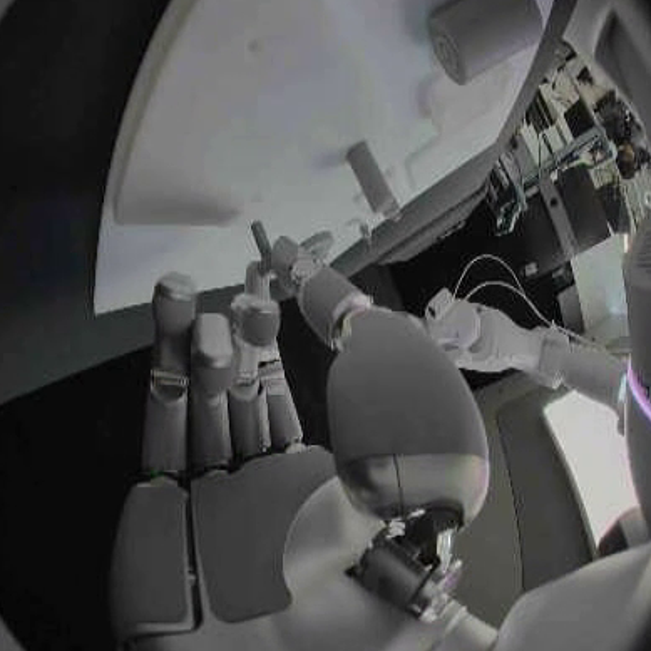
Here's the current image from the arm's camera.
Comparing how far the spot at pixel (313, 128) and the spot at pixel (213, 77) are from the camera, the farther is the spot at pixel (313, 128).
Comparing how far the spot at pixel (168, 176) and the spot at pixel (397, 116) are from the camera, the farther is the spot at pixel (397, 116).
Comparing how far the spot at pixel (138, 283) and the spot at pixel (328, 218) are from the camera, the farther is the spot at pixel (328, 218).
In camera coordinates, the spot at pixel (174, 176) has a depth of seven centimetres.
